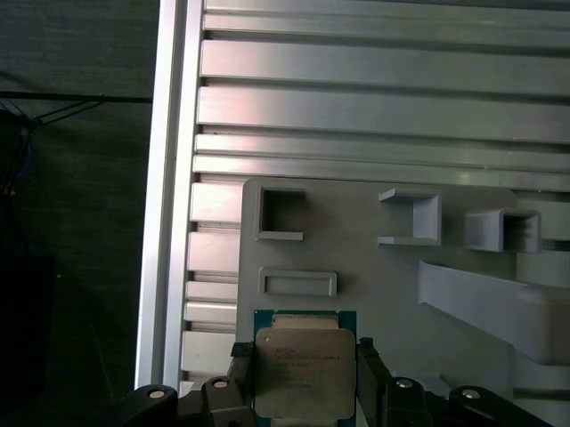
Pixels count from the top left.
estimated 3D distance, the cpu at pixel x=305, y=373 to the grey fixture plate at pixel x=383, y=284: 145mm
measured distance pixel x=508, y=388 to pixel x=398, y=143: 211mm
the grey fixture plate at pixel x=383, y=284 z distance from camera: 275mm
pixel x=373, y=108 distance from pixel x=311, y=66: 62mm
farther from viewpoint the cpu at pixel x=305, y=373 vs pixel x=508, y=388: Pixel x=508, y=388
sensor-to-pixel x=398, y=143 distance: 288mm
